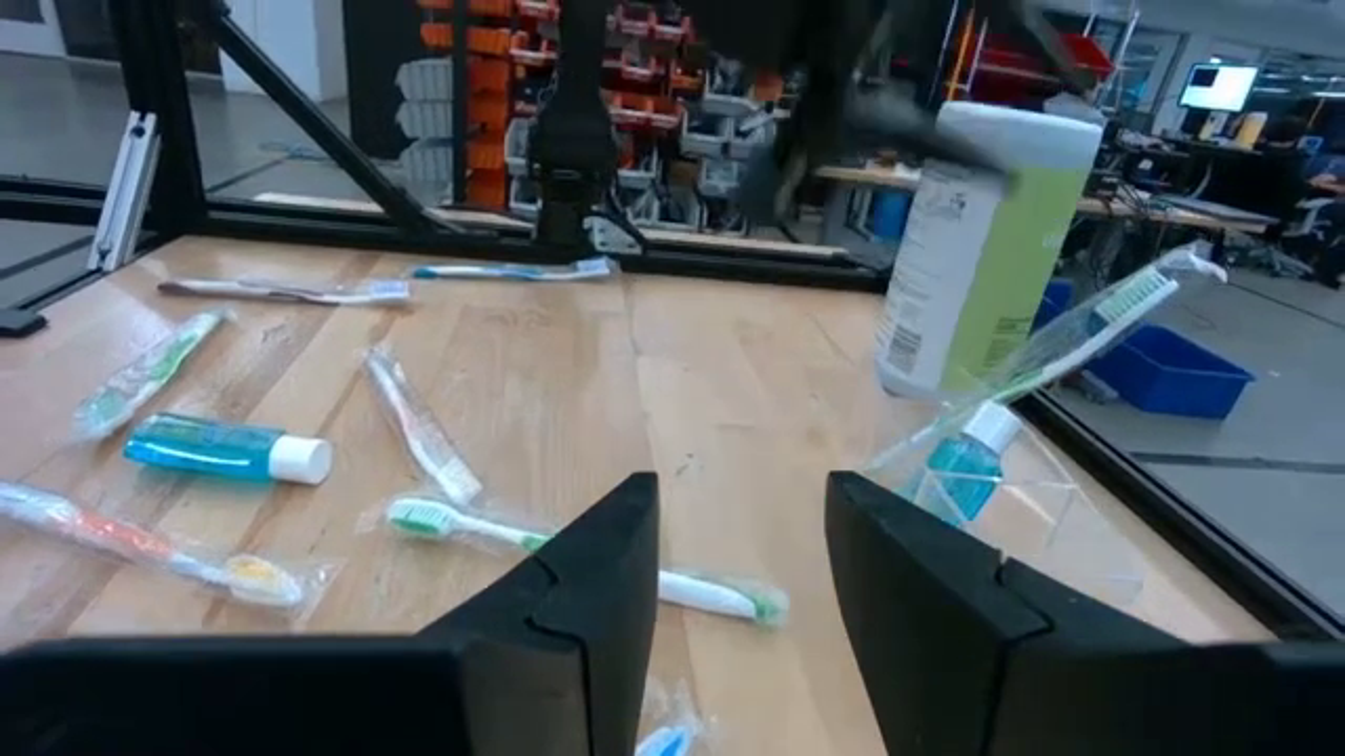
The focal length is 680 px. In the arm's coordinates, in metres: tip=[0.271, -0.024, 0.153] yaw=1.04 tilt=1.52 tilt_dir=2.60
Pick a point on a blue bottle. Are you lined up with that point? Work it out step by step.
Blue bottle: pixel (175, 442)
Going straight down, the gripper lands: below the image
Error right in the image ~ -0.244 m
Error up in the image ~ 0.201 m
Image right, in the arm's axes = (cos(yaw), sin(yaw)) = (cos(1.04), sin(1.04)) = (0.506, 0.862)
Image up, in the arm's axes = (-sin(yaw), cos(yaw)) = (-0.862, 0.506)
Move = error right * image right + error up * image up = -0.244 * (0.506, 0.862) + 0.201 * (-0.862, 0.506) = (-0.297, -0.109) m
Target = tip + move = (0.271, -0.024) + (-0.297, -0.109) = (-0.026, -0.133) m
Distance to move = sqrt((-0.297)**2 + (-0.109)**2) = 0.316 m
Lined up (within 0.02 m)? 0.316 >= 0.02, so no
